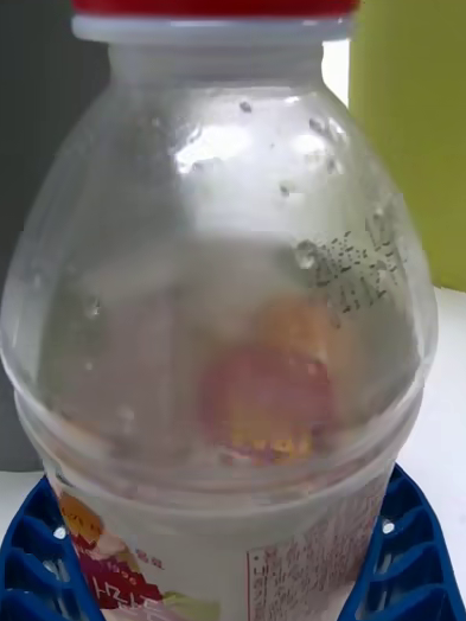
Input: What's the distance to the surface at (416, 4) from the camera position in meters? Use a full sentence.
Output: In camera coordinates, the surface at (416, 4) has a depth of 0.202 m.
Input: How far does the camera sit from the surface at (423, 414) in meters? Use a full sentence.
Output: Relative to the camera, the surface at (423, 414) sits at a depth of 0.225 m.
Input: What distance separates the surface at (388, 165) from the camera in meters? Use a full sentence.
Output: The surface at (388, 165) appears at a camera distance of 0.261 m.
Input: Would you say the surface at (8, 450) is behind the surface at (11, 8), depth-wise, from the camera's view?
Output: Yes.
